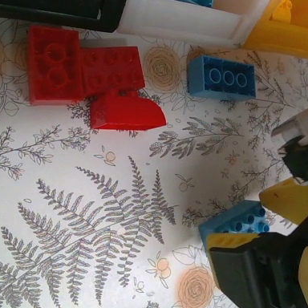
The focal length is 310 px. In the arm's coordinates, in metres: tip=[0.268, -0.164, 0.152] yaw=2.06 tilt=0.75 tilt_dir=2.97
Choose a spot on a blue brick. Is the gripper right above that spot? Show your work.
Blue brick: at (221, 77)
Going straight down, the gripper lands at: (42, 220)
Error right in the picture ≈ 0.147 m
Error up in the picture ≈ 0.117 m
Picture right, in the arm's axes = (cos(yaw), sin(yaw)) = (cos(2.06), sin(2.06)) = (-0.470, 0.883)
Picture up, in the arm's axes = (-sin(yaw), cos(yaw)) = (-0.883, -0.470)
Move = error right · picture right + error up · picture up = 0.147 · (-0.470, 0.883) + 0.117 · (-0.883, -0.470) = (-0.172, 0.075) m
New position = tip + move = (0.268, -0.164) + (-0.172, 0.075) = (0.096, -0.089) m
Length of the move = √((-0.172)² + 0.075²) = 0.188 m
Lined up (within 0.02 m)? 0.188 ≥ 0.02, so no
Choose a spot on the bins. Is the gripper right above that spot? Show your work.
Bins: at (200, 27)
Going straight down, the gripper lands at: (42, 220)
Error right in the picture ≈ 0.109 m
Error up in the picture ≈ 0.146 m
Picture right, in the arm's axes = (cos(yaw), sin(yaw)) = (cos(2.06), sin(2.06)) = (-0.470, 0.883)
Picture up, in the arm's axes = (-sin(yaw), cos(yaw)) = (-0.883, -0.470)
Move = error right · picture right + error up · picture up = 0.109 · (-0.470, 0.883) + 0.146 · (-0.883, -0.470) = (-0.180, 0.028) m
New position = tip + move = (0.268, -0.164) + (-0.180, 0.028) = (0.088, -0.136) m
Length of the move = √((-0.180)² + 0.028²) = 0.182 m
Lined up (within 0.02 m)? 0.182 ≥ 0.02, so no
